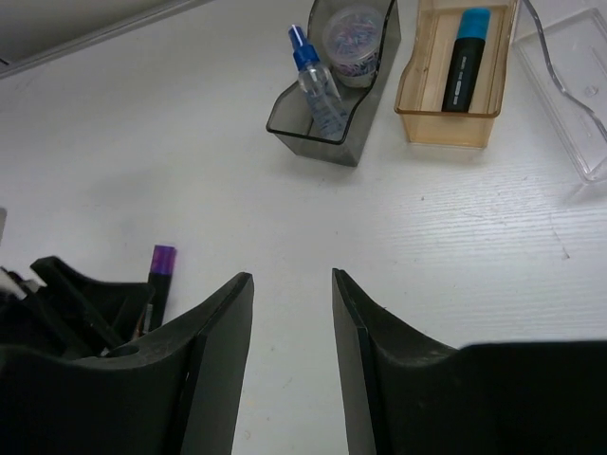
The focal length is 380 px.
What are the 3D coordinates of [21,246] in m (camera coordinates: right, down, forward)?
(-0.404, 0.024, 0.527)

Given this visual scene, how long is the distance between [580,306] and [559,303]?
1.4 cm

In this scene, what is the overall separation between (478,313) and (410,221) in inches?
3.84

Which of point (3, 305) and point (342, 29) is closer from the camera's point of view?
point (3, 305)

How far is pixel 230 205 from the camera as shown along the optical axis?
41.9 centimetres

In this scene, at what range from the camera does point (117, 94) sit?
0.529m

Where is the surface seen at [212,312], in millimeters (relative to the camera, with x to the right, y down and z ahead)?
(-25, 22, 100)

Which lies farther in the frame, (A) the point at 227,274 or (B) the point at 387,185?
(A) the point at 227,274

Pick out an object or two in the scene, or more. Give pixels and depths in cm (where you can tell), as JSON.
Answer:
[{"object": "tan-orange bin", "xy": [417, 89], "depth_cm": 36.8}, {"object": "blue-capped bottle", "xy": [317, 84], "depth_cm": 35.3}, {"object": "light-blue marker", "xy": [466, 62], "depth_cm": 34.1}, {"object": "clear colourless bin", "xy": [569, 84]}, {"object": "round pot", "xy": [352, 33], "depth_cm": 34.6}, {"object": "smoky grey bin", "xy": [285, 119], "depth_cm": 36.1}]

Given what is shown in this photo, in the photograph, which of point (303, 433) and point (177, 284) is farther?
point (177, 284)

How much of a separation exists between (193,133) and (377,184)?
241mm

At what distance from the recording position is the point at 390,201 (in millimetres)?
357

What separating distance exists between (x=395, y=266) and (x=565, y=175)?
0.526 ft

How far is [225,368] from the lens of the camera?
3.83 inches

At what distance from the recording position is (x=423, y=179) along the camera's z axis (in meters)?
0.350

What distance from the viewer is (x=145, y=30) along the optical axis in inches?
21.21

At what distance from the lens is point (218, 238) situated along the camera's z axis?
41.5cm

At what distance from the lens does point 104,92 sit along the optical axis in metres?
0.539
